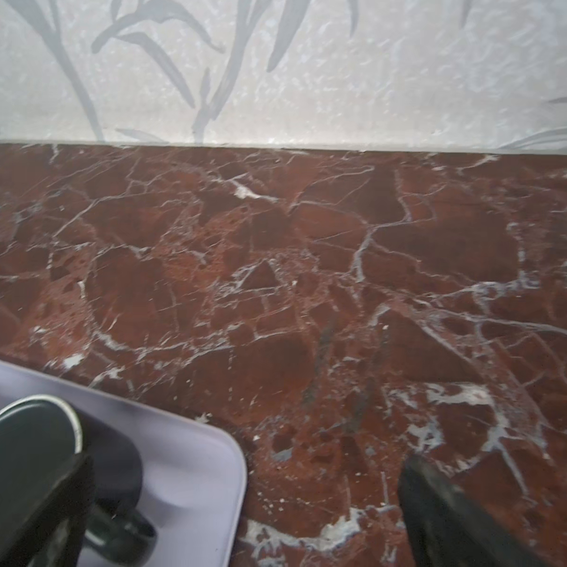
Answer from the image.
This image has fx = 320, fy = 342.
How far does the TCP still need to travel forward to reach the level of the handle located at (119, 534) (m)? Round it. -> 0.04 m.
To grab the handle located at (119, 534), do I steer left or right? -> Left.
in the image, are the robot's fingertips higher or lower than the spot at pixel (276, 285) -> Lower.
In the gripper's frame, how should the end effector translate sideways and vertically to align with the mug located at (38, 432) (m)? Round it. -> 0.13 m to the left, 0.08 m down.
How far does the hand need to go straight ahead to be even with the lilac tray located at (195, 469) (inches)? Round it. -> 4 in.
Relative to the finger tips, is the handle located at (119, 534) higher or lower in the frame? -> Lower.
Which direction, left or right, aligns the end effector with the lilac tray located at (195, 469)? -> Left.
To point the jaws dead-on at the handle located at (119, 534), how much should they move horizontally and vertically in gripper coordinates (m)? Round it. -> 0.07 m to the left, 0.11 m down.
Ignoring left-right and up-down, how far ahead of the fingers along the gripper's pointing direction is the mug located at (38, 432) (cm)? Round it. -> 8 cm.
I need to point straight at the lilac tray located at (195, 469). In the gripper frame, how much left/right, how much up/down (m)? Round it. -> 0.04 m to the left, 0.16 m down.
